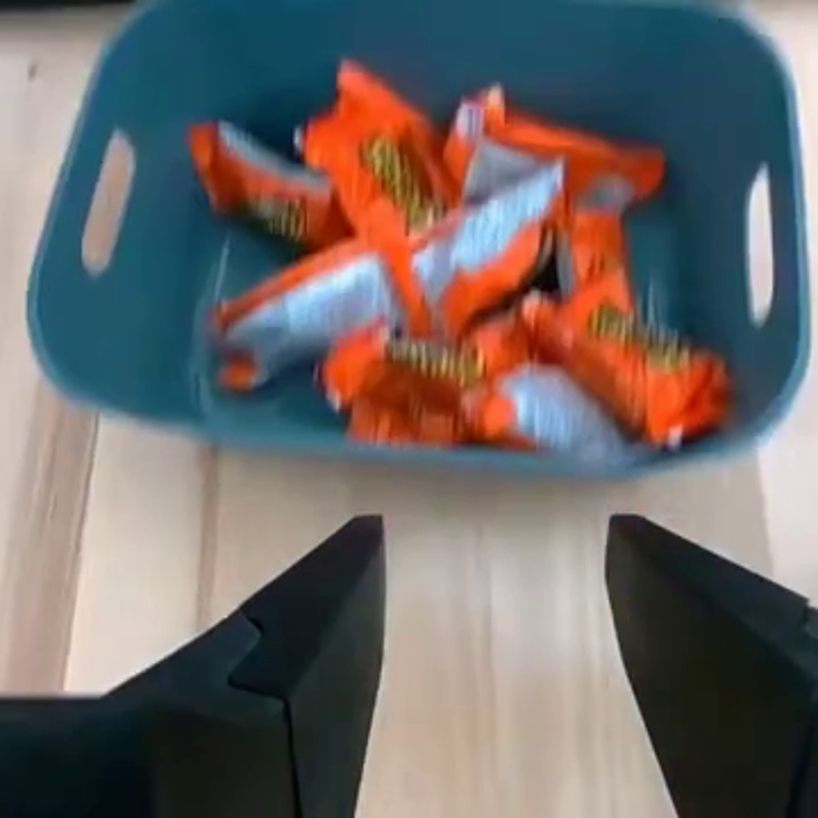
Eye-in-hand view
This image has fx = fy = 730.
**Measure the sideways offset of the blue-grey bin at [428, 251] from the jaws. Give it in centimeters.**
left: 1.3 cm

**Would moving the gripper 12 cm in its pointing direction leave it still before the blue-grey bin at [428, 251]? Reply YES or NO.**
YES

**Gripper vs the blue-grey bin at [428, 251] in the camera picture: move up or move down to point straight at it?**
up

